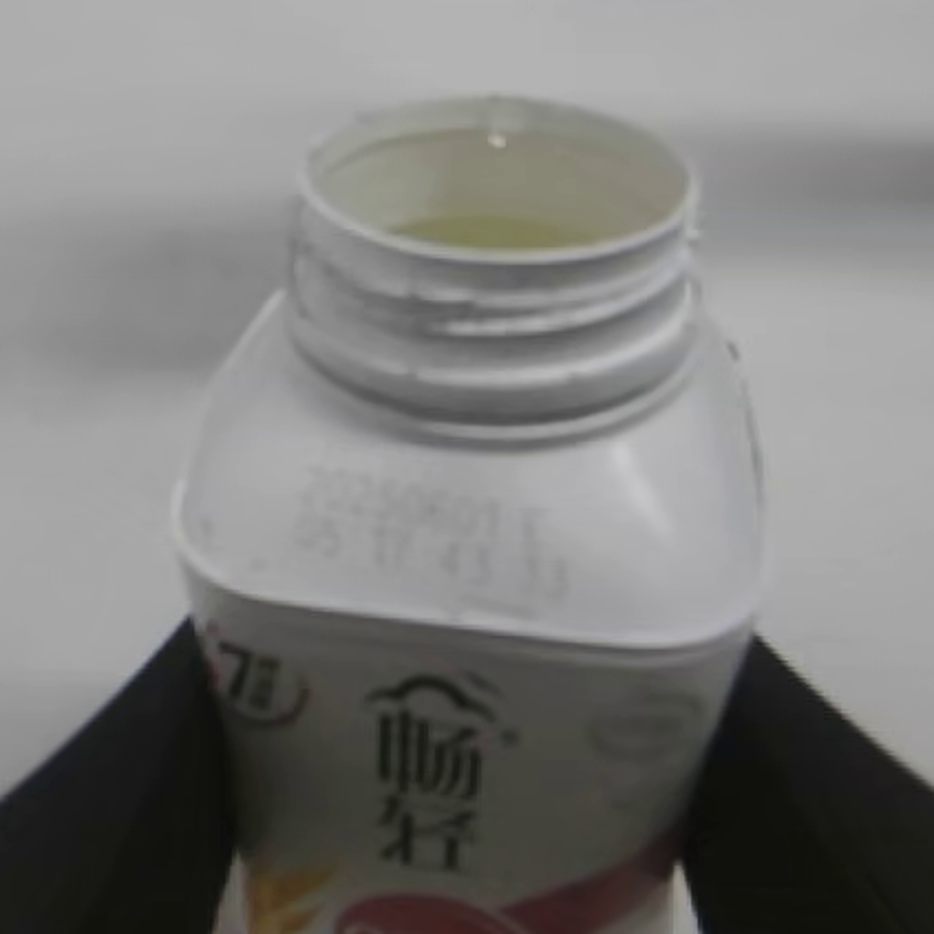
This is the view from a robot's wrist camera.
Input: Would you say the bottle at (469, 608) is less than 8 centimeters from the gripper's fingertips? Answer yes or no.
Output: yes
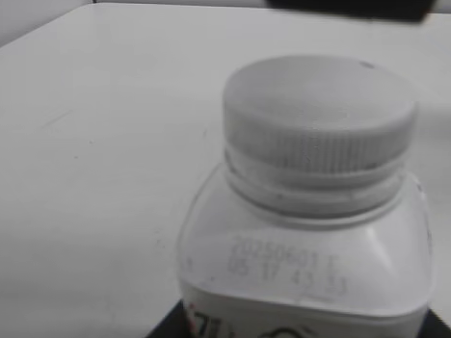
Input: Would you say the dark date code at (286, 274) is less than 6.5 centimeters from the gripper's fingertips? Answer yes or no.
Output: yes
